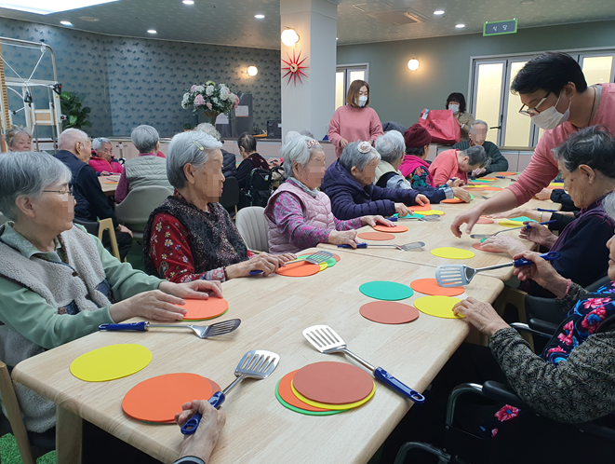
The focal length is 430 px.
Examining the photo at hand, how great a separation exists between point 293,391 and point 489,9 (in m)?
7.65

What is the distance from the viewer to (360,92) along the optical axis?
4676 mm

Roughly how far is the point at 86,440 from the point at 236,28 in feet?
28.2

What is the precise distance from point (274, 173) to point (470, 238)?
3.20m

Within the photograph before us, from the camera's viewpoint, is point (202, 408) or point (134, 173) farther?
point (134, 173)

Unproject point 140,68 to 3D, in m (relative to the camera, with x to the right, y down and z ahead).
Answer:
(-3.80, -3.73, 9.78)

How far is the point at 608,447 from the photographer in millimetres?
993

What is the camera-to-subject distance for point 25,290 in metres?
1.16

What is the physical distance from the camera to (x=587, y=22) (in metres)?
7.67

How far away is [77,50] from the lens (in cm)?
902

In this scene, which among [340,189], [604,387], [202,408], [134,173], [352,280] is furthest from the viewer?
[134,173]

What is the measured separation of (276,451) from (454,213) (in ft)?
7.77

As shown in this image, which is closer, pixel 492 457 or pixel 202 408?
pixel 202 408

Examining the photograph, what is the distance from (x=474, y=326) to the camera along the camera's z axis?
1202 millimetres

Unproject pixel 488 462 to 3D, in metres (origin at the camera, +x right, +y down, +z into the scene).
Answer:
(0.47, 0.60, 1.12)

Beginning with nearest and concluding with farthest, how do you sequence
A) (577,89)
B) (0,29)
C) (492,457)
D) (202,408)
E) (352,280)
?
(202,408), (492,457), (352,280), (577,89), (0,29)

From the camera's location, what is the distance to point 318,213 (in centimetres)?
234

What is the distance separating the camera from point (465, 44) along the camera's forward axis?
28.9ft

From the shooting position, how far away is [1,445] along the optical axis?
1.68 meters

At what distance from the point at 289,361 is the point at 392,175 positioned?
2.46 meters

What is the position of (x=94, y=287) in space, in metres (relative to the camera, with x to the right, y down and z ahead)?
(-0.70, 0.18, 1.41)

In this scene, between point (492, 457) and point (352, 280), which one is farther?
point (352, 280)

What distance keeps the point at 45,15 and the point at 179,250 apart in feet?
27.9
